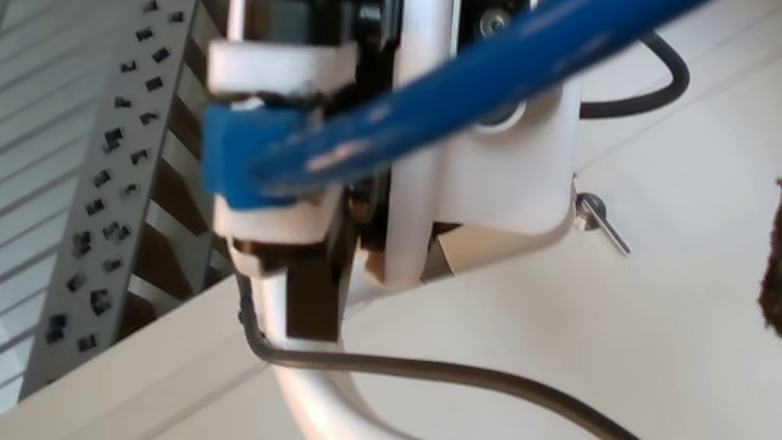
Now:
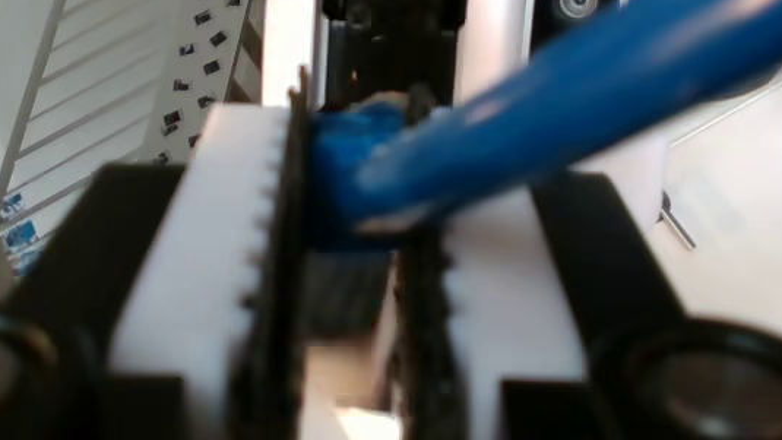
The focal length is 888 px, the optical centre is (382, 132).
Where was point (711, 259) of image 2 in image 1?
[643, 265]
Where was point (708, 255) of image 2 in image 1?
[641, 260]
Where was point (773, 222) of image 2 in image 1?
[702, 228]
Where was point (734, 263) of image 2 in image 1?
[665, 268]
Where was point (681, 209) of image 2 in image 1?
[616, 216]
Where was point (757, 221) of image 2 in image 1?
[687, 227]
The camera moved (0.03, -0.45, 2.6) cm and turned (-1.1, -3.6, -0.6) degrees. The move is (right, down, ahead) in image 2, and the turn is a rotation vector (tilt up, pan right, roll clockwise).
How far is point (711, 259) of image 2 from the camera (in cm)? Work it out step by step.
Match in image 1: (643, 265)
Lens distortion: small
With the camera's turn undone = (643, 265) rotated by (1.1, 3.6, 0.6) degrees = (703, 253)
Disparity in x = 703 - 711 = -8 px, too small to triangulate
Depth by eye ≈ 128.7 cm
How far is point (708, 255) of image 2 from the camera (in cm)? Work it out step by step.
Match in image 1: (641, 260)
Lens distortion: small
With the camera's turn undone = (641, 260) rotated by (1.1, 3.6, 0.6) degrees = (701, 248)
Disparity in x = 701 - 708 = -7 px, too small to triangulate
Depth by eye ≈ 129.0 cm
